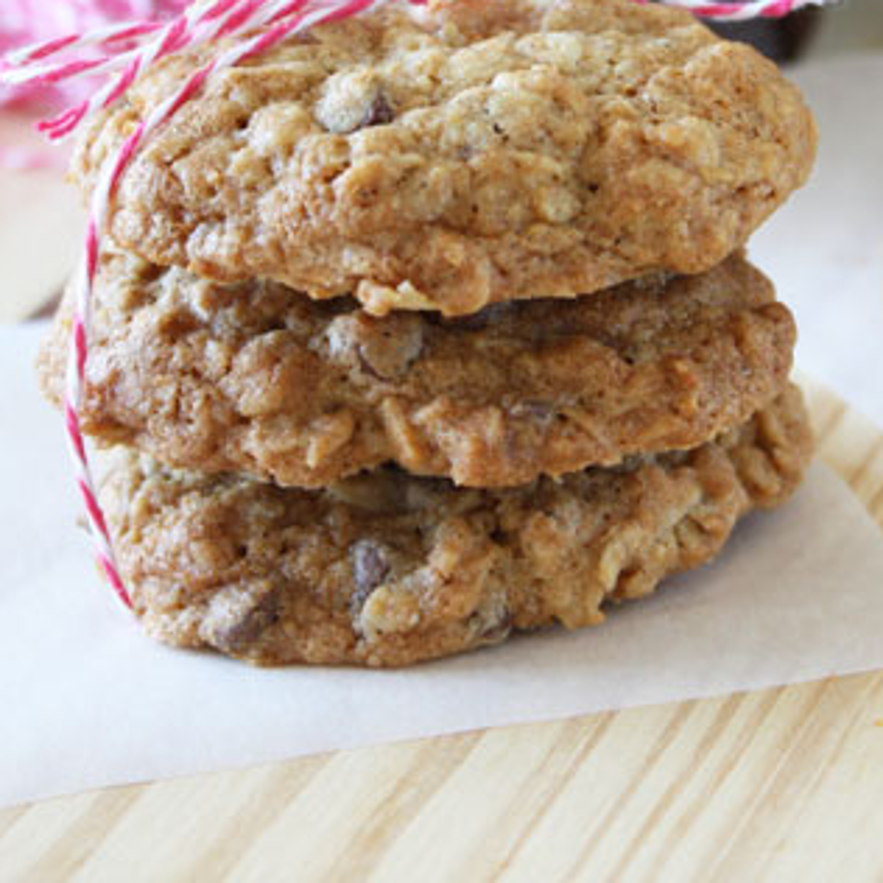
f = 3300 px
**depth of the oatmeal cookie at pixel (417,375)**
roughly 12.4 inches

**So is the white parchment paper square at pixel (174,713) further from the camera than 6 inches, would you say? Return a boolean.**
true

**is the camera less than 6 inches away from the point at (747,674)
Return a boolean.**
false

